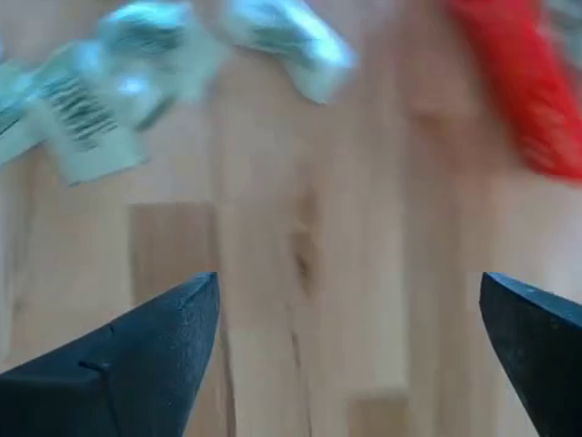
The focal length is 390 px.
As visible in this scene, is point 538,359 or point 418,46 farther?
point 418,46

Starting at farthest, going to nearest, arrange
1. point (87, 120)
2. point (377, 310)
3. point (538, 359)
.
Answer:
point (377, 310) → point (87, 120) → point (538, 359)

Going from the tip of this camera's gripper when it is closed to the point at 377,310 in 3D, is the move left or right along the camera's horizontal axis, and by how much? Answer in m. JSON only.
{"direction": "right", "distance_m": 0.027}

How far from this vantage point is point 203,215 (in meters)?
0.19

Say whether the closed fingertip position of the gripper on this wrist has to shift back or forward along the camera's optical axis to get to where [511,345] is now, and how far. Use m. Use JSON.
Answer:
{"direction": "back", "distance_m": 0.020}

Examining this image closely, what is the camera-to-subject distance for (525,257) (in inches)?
8.25

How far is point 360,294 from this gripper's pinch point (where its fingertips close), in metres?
0.09

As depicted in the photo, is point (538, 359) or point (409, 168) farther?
point (409, 168)

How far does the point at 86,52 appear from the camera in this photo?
17.3cm

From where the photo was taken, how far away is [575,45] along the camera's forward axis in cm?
18.6

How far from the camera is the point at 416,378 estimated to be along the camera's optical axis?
0.20 meters

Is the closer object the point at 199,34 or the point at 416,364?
the point at 199,34

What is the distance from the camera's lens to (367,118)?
19.9cm

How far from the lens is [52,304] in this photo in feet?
0.59

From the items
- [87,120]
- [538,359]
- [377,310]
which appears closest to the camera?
[538,359]

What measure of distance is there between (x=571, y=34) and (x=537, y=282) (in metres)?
0.13

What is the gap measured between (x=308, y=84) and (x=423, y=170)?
2.92 inches

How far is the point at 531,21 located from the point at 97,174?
7.72 inches

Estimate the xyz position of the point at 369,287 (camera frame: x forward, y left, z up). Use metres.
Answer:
(0.199, -0.040, -0.035)

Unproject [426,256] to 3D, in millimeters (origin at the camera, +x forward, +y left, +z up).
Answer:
(202, -72, -20)

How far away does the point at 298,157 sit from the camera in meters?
0.19

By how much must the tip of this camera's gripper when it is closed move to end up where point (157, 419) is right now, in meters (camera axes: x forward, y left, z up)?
(-0.033, 0.043, -0.019)

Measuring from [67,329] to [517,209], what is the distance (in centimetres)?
23.4

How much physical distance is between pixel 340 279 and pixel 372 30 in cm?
12.9

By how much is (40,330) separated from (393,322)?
165mm

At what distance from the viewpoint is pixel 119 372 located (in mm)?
63

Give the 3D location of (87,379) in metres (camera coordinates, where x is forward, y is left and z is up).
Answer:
(0.057, 0.029, -0.023)
